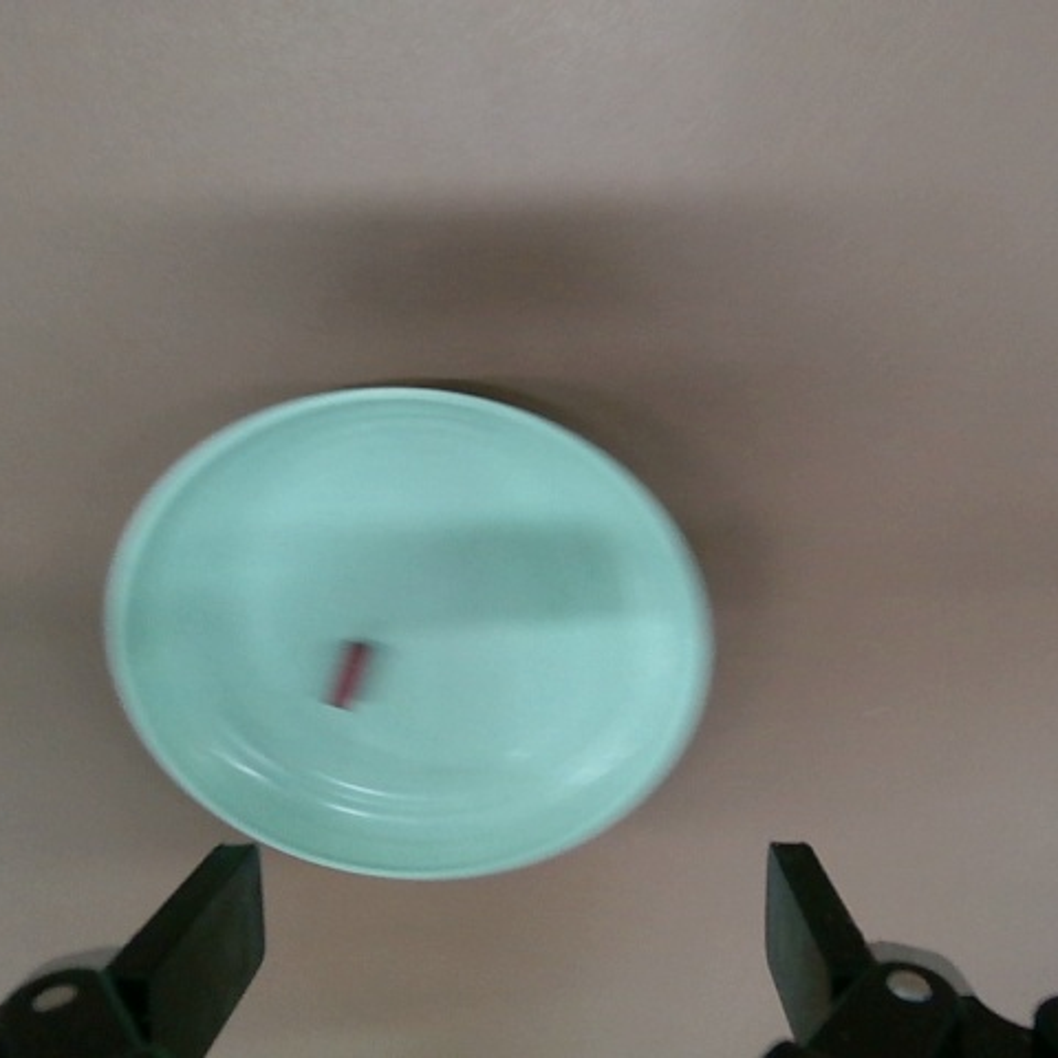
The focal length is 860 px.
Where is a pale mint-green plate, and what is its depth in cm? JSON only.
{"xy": [435, 527], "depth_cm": 29.0}
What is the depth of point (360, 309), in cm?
26.1
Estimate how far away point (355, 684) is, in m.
0.31
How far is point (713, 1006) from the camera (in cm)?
41.7
